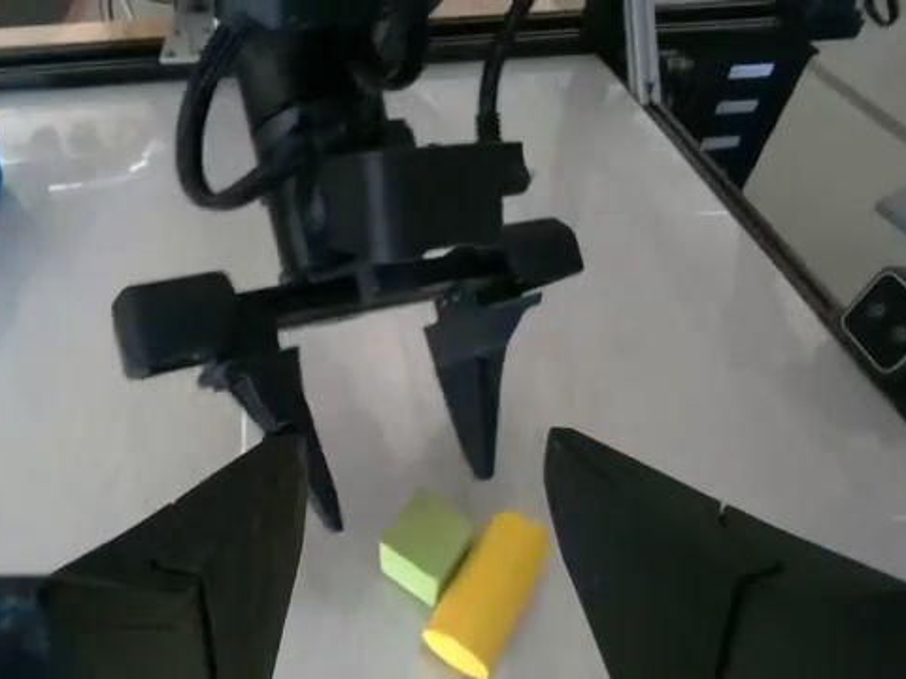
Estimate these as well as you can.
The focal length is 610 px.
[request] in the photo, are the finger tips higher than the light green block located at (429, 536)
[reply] yes
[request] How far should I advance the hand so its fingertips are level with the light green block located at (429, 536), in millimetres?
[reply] 114
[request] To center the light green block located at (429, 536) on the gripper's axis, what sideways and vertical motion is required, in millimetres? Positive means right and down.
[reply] [13, 105]
